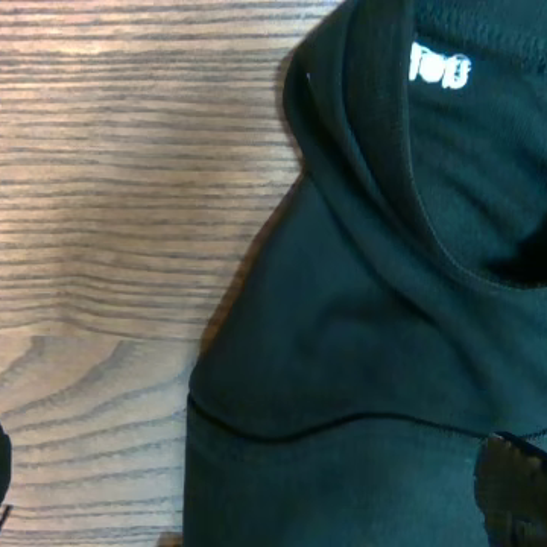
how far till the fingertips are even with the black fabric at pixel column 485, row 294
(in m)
About 0.058 m
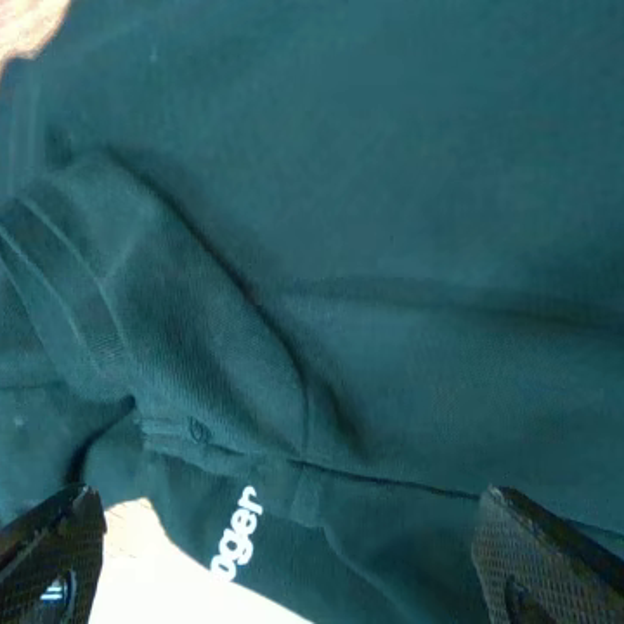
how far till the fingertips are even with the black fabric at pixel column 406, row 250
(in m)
About 0.103 m
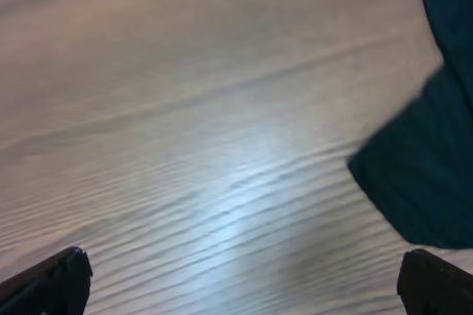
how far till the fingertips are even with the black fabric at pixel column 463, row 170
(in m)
About 0.171 m
